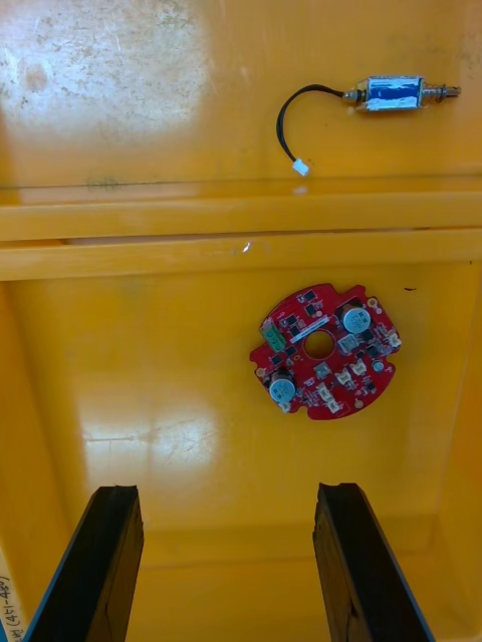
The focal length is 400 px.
the round red circuit board grip opening (centimetres)	8.9
the yellow plastic bin camera distance (centimetres)	27.4
measured depth of the round red circuit board (centimetres)	26.2
